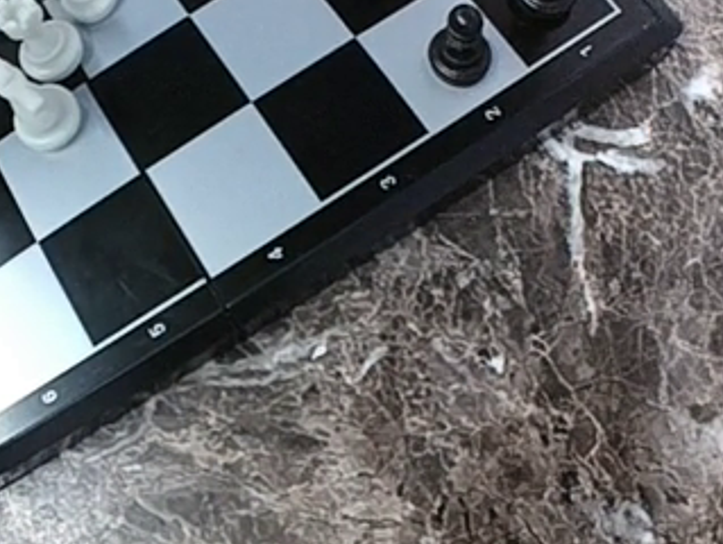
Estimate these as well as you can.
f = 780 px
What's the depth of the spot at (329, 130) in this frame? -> Approximately 7.4 in
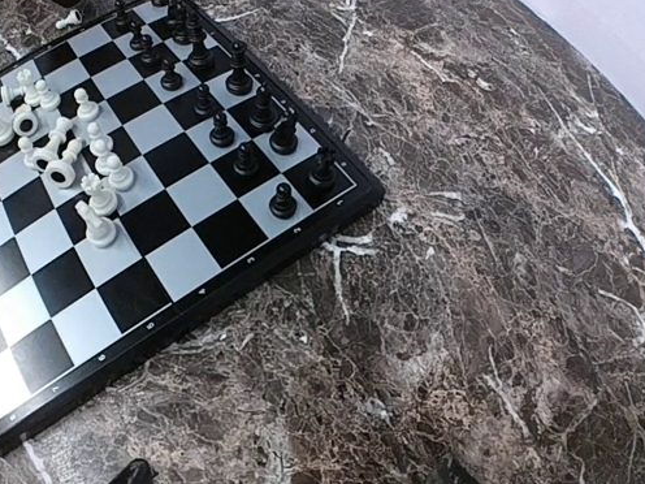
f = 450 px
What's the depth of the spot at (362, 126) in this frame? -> Approximately 12.3 in
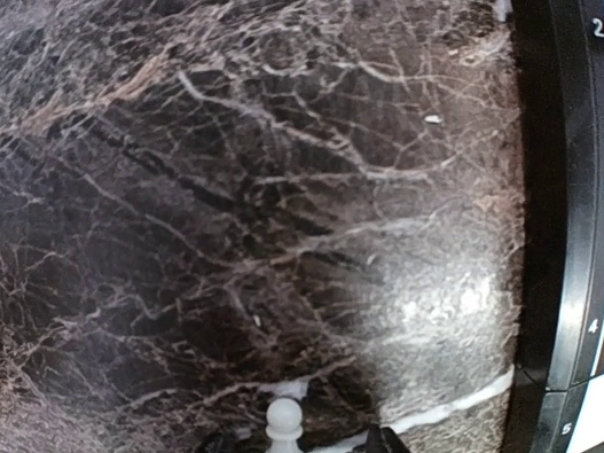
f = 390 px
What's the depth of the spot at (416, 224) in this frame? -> Approximately 3.1 in
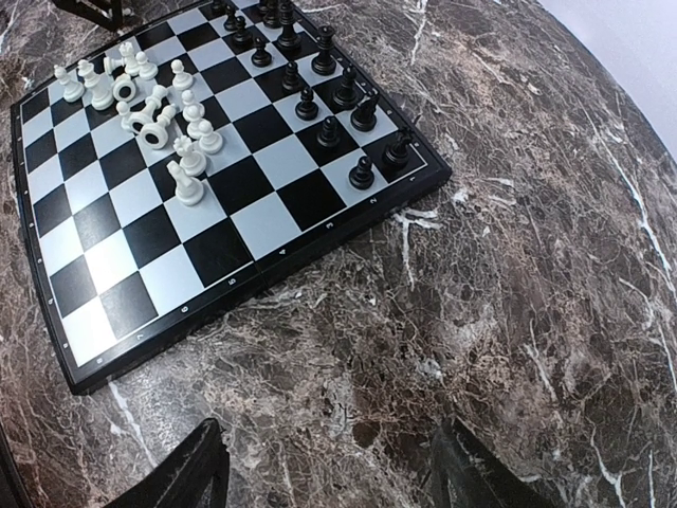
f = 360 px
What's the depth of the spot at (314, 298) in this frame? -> Approximately 8.5 in
